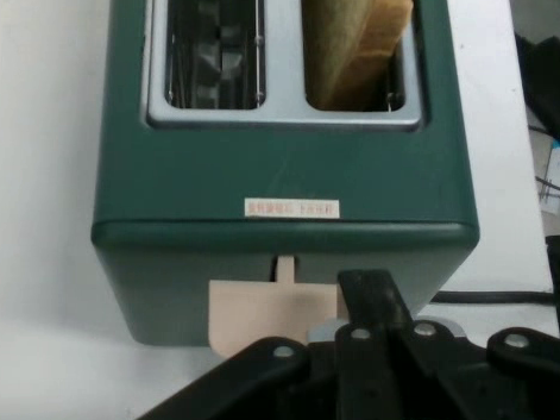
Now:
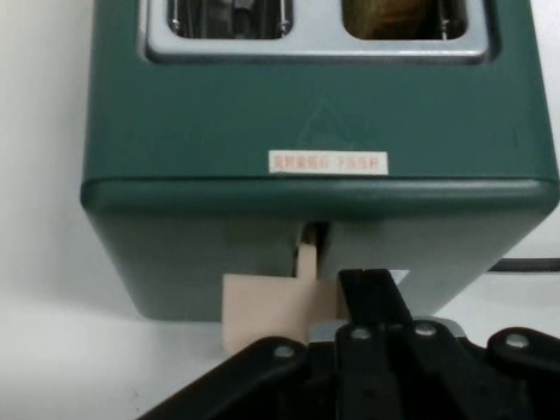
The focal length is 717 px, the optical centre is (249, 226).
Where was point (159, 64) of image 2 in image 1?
[158, 129]
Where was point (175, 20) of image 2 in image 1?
[170, 92]
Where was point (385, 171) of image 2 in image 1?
[337, 216]
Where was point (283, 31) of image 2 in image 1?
[258, 102]
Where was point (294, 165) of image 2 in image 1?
[264, 211]
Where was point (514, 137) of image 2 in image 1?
[440, 190]
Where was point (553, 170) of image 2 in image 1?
[472, 216]
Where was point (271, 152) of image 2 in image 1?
[246, 200]
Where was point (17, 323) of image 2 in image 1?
[24, 348]
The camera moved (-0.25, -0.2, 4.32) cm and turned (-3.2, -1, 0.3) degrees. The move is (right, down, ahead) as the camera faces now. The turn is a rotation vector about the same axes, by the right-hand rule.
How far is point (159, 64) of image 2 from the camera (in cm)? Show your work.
In image 1: (158, 129)
Lens distortion: small
Corrected for the turn = (158, 129) rotated by (3.2, 1, -0.3) degrees = (169, 89)
Shift in y = 89 - 64 = 25 px
Pixels from centre = 89 - 226 = -137 px
Depth = (focal length · move down - pixels from centre · move ahead) / shift = (717 · (-0.2) - (-137) · 4.32) / 25 = (-143.4 - (-591.84)) / 25 = 448.44 / 25 = 17.9 cm
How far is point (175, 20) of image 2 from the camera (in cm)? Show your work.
In image 1: (170, 92)
Lens distortion: small
Corrected for the turn = (170, 92) rotated by (3.2, 1, -0.3) degrees = (181, 51)
Shift in y = 51 - 20 = 31 px
Pixels from centre = 51 - 226 = -175 px
Depth = (focal length · move down - pixels from centre · move ahead) / shift = (717 · (-0.2) - (-175) · 4.32) / 31 = (-143.4 - (-756)) / 31 = 612.6 / 31 = 19.8 cm
